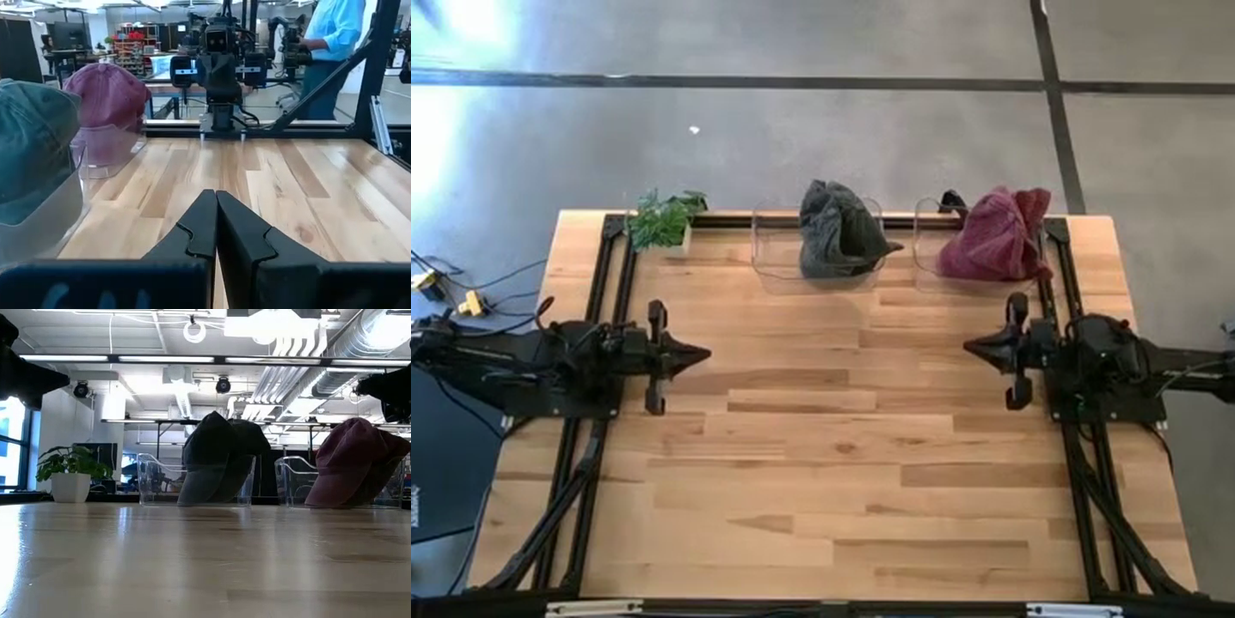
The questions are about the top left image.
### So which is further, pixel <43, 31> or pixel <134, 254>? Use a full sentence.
Of pixel <43, 31> and pixel <134, 254>, the one with the larger depth is pixel <43, 31>.

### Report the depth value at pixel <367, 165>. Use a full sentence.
From where the picture was taken, pixel <367, 165> is about 55.9 centimetres away.

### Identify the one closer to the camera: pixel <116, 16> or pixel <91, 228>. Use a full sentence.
Pixel <116, 16> and pixel <91, 228> differ in depth, and the closer of them is pixel <91, 228>.

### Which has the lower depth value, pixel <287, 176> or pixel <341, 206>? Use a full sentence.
Out of pixel <287, 176> and pixel <341, 206>, closest to the camera is pixel <341, 206>.

